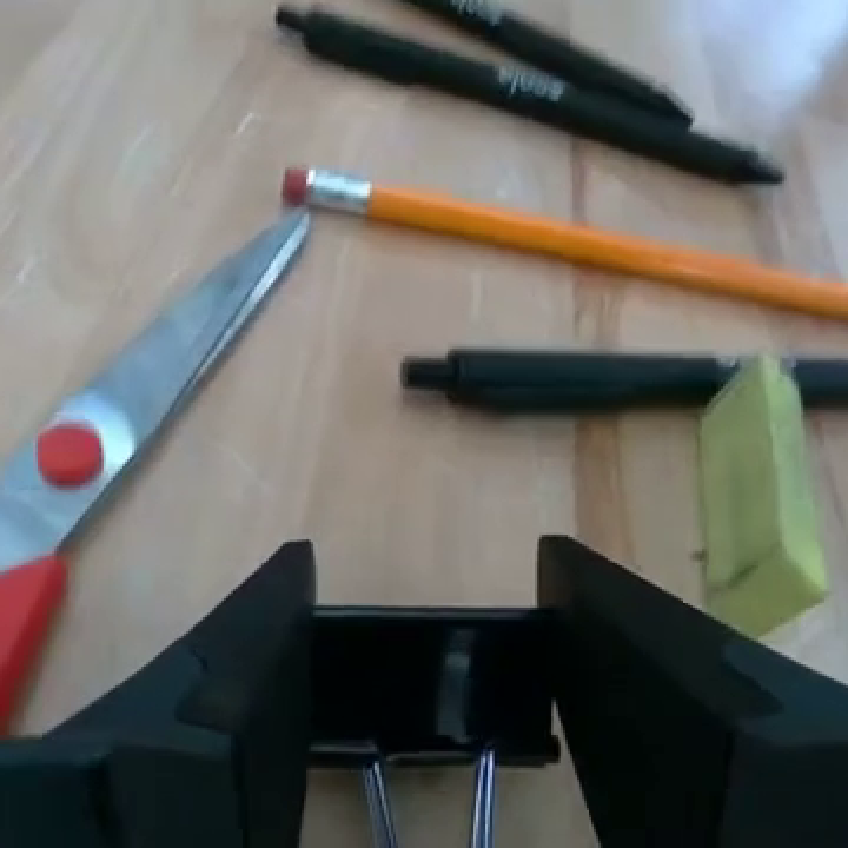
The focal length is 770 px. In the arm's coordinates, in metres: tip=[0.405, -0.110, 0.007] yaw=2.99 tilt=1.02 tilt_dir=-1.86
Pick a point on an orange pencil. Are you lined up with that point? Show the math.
Orange pencil: at (653, 255)
Spot straight below the gripper: (396, 604)
Offset right in the image ≈ 0.062 m
Offset up in the image ≈ 0.087 m
Image right, in the arm's axes = (cos(yaw), sin(yaw)) = (cos(2.99), sin(2.99)) = (-0.989, 0.151)
Image up, in the arm's axes = (-sin(yaw), cos(yaw)) = (-0.151, -0.989)
Move = offset right × image right + offset up × image up = 0.062 × (-0.989, 0.151) + 0.087 × (-0.151, -0.989) = (-0.074, -0.077) m
New position = tip + move = (0.405, -0.110) + (-0.074, -0.077) = (0.331, -0.187) m
Length of the move = √((-0.074)² + (-0.077)²) = 0.107 m
Lined up (within 0.02 m)? 0.107 ≥ 0.02, so no
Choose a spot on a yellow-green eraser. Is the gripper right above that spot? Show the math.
Yellow-green eraser: at (762, 481)
Spot straight below the gripper: (396, 604)
Offset right in the image ≈ 0.059 m
Offset up in the image ≈ 0.019 m
Image right, in the arm's axes = (cos(yaw), sin(yaw)) = (cos(2.99), sin(2.99)) = (-0.989, 0.151)
Image up, in the arm's axes = (-sin(yaw), cos(yaw)) = (-0.151, -0.989)
Move = offset right × image right + offset up × image up = 0.059 × (-0.989, 0.151) + 0.019 × (-0.151, -0.989) = (-0.061, -0.010) m
New position = tip + move = (0.405, -0.110) + (-0.061, -0.010) = (0.344, -0.120) m
Length of the move = √((-0.061)² + (-0.010)²) = 0.062 m
Lined up (within 0.02 m)? 0.062 ≥ 0.02, so no
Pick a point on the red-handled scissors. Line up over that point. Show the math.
Red-handled scissors: at (15, 531)
Spot straight below the gripper: (396, 604)
Offset right in the image ≈ -0.058 m
Offset up in the image ≈ 0.005 m
Image right, in the arm's axes = (cos(yaw), sin(yaw)) = (cos(2.99), sin(2.99)) = (-0.989, 0.151)
Image up, in the arm's axes = (-sin(yaw), cos(yaw)) = (-0.151, -0.989)
Move = offset right × image right + offset up × image up = -0.058 × (-0.989, 0.151) + 0.005 × (-0.151, -0.989) = (0.057, -0.014) m
New position = tip + move = (0.405, -0.110) + (0.057, -0.014) = (0.462, -0.124) m
Length of the move = √(0.057² + (-0.014)²) = 0.059 m
Lined up before the move (within 0.02 m)? 0.059 ≥ 0.02, so no
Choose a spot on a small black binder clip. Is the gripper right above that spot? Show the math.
Small black binder clip: at (429, 681)
Spot straight below the gripper: (396, 604)
Offset right in the image ≈ -0.001 m
Offset up in the image ≈ -0.018 m
Image right, in the arm's axes = (cos(yaw), sin(yaw)) = (cos(2.99), sin(2.99)) = (-0.989, 0.151)
Image up, in the arm's axes = (-sin(yaw), cos(yaw)) = (-0.151, -0.989)
Move = offset right × image right + offset up × image up = -0.001 × (-0.989, 0.151) + (-0.018) × (-0.151, -0.989) = (0.004, 0.018) m
New position = tip + move = (0.405, -0.110) + (0.004, 0.018) = (0.409, -0.092) m
Length of the move = √(0.004² + 0.018²) = 0.018 m
Lined up (within 0.02 m)? 0.018 < 0.02, so yes
